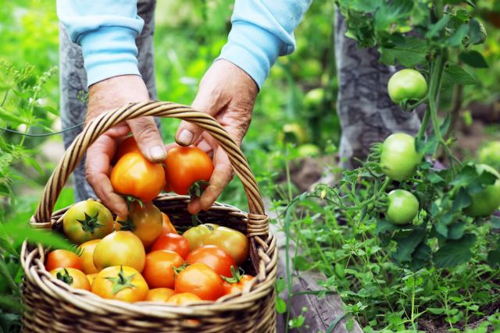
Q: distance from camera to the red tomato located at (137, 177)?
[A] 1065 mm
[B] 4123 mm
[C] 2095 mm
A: A
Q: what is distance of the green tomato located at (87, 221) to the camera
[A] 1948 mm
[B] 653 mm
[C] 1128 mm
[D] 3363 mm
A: C
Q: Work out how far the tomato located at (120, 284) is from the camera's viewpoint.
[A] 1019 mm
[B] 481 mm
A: A
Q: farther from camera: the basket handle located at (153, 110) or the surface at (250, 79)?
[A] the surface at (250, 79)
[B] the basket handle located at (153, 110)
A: A
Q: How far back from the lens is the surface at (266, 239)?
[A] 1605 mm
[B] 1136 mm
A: B
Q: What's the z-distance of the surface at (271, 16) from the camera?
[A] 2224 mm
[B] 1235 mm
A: B
